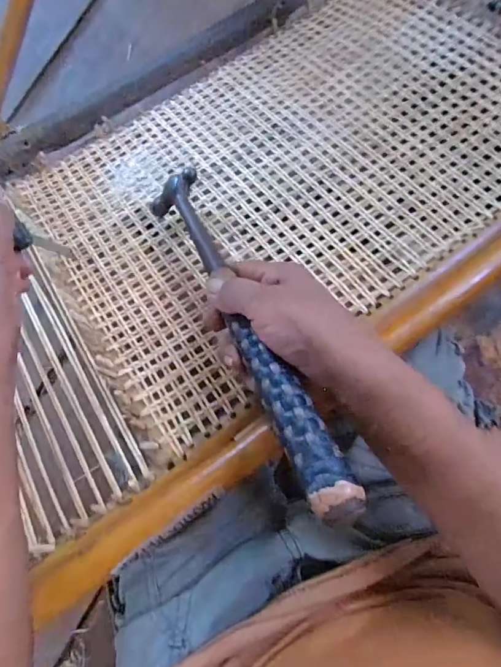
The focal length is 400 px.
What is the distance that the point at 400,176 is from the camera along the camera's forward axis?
36.9 cm

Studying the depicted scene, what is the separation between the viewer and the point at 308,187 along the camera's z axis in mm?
379

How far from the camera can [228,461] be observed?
0.286m

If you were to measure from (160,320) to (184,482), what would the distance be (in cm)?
13.3

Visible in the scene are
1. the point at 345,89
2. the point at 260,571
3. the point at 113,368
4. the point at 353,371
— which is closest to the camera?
the point at 353,371

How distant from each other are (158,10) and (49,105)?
0.926 feet

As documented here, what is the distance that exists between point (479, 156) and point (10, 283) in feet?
1.311

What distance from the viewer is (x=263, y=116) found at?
42.8 cm

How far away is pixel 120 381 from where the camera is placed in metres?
0.318

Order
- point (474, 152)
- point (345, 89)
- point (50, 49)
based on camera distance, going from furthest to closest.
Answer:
point (50, 49) → point (345, 89) → point (474, 152)

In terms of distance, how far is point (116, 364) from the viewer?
12.83 inches

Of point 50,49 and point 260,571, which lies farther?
point 50,49

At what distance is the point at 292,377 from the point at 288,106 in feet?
1.072

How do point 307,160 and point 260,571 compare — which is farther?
point 307,160

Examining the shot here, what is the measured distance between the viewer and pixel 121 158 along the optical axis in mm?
441

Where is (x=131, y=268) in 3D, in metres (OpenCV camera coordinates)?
(-0.110, -0.060, 0.370)

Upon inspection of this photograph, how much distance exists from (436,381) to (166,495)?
0.232 m

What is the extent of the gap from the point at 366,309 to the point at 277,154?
19.2cm

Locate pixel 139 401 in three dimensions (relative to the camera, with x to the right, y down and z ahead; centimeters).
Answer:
(-8.6, 5.2, 31.0)

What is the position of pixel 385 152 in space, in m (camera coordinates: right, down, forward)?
(0.129, -0.173, 0.382)

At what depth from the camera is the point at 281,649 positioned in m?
0.273

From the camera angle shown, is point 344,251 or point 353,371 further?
point 344,251

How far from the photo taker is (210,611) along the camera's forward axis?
0.281 meters
